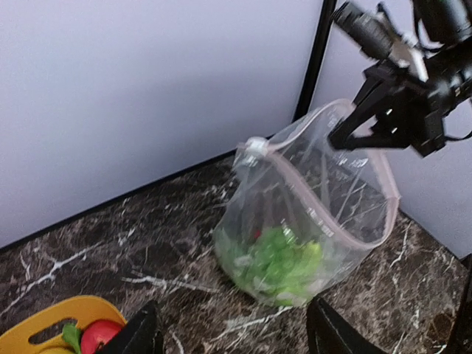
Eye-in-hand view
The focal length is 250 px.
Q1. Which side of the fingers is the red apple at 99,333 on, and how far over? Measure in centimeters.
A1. From here, 17.1 centimeters left.

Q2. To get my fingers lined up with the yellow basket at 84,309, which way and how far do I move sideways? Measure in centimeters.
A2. Estimate: 18.3 centimeters left.

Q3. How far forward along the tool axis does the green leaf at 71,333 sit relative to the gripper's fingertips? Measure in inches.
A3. Around 3.1 inches forward.

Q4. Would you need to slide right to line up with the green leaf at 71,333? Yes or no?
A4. no

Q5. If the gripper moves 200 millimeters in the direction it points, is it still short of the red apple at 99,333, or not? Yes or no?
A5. no

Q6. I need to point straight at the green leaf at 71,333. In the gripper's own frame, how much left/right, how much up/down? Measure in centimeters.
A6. Shift 21.4 centimeters left and 20.3 centimeters down.

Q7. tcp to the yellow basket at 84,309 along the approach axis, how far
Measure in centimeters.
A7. It's 9.9 centimeters.

